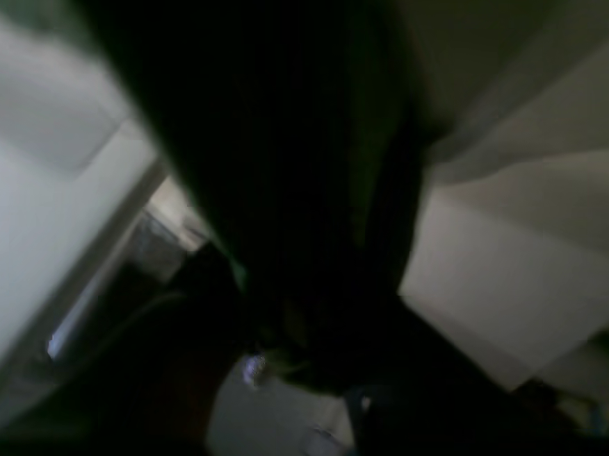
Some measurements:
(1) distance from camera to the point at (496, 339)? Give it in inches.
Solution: Approx. 17.3 inches
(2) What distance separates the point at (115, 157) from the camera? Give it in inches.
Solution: Approx. 17.3 inches
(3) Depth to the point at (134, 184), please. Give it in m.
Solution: Approx. 0.412 meters
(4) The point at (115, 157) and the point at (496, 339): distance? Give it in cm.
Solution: Approx. 49.3 centimeters
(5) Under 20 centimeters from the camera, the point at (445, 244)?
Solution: No
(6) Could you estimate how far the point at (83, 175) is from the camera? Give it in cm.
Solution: Approx. 44.2 centimeters
